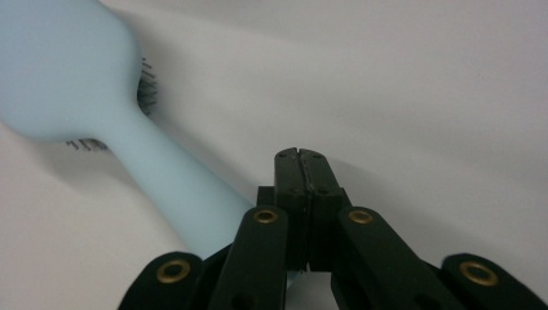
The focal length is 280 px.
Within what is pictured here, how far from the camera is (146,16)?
0.184 meters

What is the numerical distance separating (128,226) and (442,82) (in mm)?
159

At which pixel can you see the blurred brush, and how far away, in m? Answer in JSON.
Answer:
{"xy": [57, 71], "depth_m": 0.122}

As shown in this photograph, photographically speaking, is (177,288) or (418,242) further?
(418,242)

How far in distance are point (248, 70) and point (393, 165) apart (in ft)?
0.287

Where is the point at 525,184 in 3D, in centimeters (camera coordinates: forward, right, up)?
(10.6, 9.5, -1.1)

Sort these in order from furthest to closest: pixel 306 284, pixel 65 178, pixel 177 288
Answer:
1. pixel 65 178
2. pixel 306 284
3. pixel 177 288

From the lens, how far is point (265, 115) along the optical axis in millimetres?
138

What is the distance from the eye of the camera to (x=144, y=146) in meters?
0.114

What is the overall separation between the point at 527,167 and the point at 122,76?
0.559 ft

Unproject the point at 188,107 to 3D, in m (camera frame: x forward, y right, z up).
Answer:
(0.149, -0.045, 0.025)

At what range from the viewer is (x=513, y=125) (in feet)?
0.375

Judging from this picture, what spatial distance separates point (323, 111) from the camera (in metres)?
0.133

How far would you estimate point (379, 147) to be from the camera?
12.2 centimetres

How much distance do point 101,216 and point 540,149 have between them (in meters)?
0.192

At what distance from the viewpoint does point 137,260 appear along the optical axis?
123 mm

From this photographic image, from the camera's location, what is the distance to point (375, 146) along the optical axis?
12.2cm

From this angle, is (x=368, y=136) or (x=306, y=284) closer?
(x=306, y=284)
